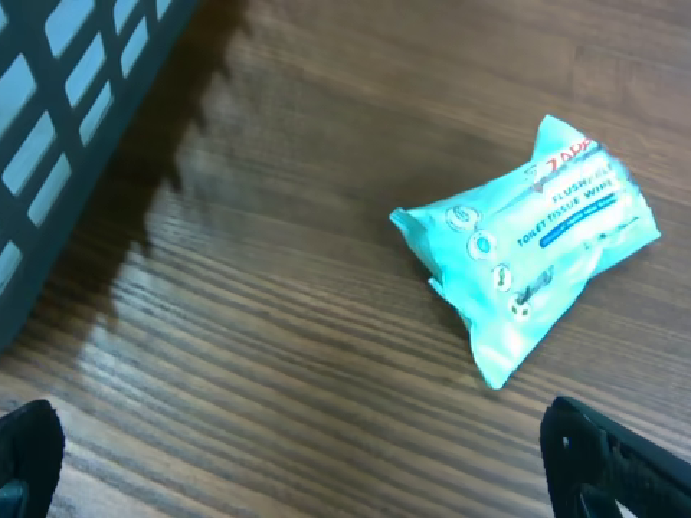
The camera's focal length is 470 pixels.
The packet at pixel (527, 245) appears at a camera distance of twenty-one centimetres.
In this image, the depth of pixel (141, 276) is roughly twenty centimetres.
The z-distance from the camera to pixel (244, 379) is twenty centimetres.
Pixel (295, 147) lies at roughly twenty-five centimetres from the camera.
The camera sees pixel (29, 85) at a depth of twelve centimetres.
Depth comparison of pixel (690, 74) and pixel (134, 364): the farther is pixel (690, 74).
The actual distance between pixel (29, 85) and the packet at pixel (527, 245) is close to nineteen centimetres.
